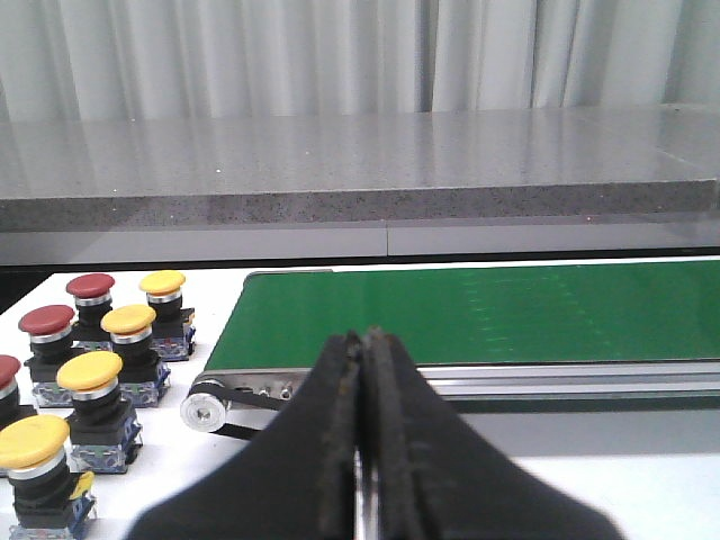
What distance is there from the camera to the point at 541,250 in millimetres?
675

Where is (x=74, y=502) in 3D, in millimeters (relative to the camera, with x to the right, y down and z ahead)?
(-159, 143, 308)

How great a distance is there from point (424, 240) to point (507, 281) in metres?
0.217

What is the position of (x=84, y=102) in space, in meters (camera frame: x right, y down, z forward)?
(-0.582, -0.299, 1.172)

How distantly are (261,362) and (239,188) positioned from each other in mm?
347

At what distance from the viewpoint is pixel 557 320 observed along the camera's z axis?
15.67 inches

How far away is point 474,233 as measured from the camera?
0.666m

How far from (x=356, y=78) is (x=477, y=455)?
114.3 cm

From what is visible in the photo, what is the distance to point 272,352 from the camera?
372 millimetres

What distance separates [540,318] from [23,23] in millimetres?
1155

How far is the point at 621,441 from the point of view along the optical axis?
37.8 cm

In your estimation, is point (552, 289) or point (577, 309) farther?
point (552, 289)

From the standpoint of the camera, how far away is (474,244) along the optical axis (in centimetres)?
67.3

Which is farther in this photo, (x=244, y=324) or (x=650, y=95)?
(x=650, y=95)

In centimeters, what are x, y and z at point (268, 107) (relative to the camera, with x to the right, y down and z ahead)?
(-19.7, -29.3, 117.6)

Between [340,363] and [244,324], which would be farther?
[244,324]

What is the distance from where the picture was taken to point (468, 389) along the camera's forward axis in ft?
1.162

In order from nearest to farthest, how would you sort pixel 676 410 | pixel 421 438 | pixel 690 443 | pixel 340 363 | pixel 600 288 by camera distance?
pixel 421 438 → pixel 340 363 → pixel 690 443 → pixel 676 410 → pixel 600 288

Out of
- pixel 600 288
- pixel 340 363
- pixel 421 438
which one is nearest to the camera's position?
pixel 421 438

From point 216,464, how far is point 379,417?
0.322 metres

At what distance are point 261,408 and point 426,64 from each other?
3.092ft

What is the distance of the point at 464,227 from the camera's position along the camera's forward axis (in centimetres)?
66.3

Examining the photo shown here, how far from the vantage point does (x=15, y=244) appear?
2.208ft
